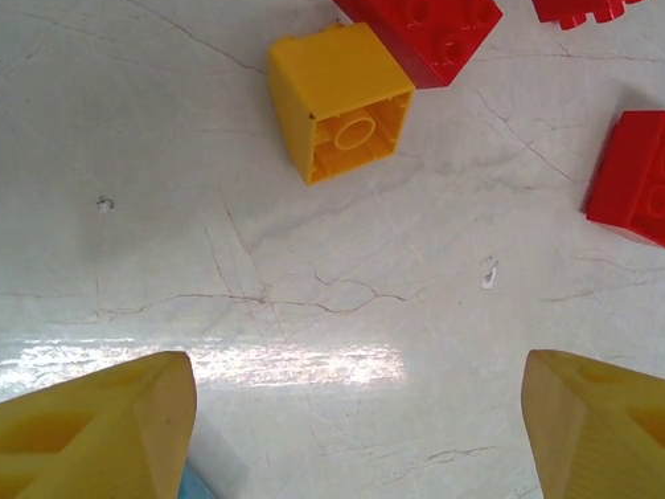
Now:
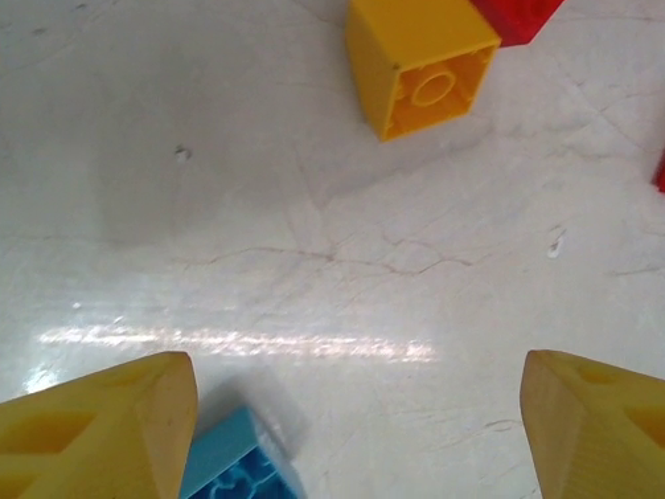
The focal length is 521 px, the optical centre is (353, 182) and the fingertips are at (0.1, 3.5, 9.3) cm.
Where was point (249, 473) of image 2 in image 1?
out of view
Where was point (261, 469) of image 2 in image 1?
out of view
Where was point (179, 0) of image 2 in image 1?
[97, 52]
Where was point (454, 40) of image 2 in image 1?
[370, 87]
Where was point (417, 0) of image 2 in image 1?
[335, 48]
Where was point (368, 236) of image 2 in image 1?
[300, 276]
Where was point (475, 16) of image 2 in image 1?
[392, 63]
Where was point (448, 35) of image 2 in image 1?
[365, 82]
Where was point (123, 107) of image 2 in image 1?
[41, 160]
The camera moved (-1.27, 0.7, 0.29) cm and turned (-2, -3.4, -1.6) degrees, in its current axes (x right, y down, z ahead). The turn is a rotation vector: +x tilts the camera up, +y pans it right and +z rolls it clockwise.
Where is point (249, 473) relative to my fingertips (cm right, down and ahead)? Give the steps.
Same point in image 1: out of view, so can't triangulate
Depth by eye ≈ 14.9 cm
Right of the camera = (x − centre x) × depth ÷ focal length = (249 − 353) × 14.9 ÷ 521 = -3.0 cm
Down from the camera = (y − centre y) × depth ÷ focal length = (473 − 182) × 14.9 ÷ 521 = 8.3 cm
From the fingertips = (right, down, depth) − fingertips = (-3.0, 8.3, 14.9) − (0.1, 3.5, 9.3) = (-3.1, 4.8, 5.6) cm
Would the fingertips close on that exact spot? no
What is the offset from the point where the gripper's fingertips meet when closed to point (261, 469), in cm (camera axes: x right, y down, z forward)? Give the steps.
Same point in image 1: out of view, so can't triangulate
Depth by eye ≈ 14.7 cm
Right of the camera = (x − centre x) × depth ÷ focal length = (261 − 353) × 14.7 ÷ 521 = -2.6 cm
Down from the camera = (y − centre y) × depth ÷ focal length = (469 − 182) × 14.7 ÷ 521 = 8.1 cm
From the fingertips = (right, down, depth) − fingertips = (-2.6, 8.1, 14.7) − (0.1, 3.5, 9.3) = (-2.7, 4.6, 5.4) cm
Would the fingertips close on that exact spot? no
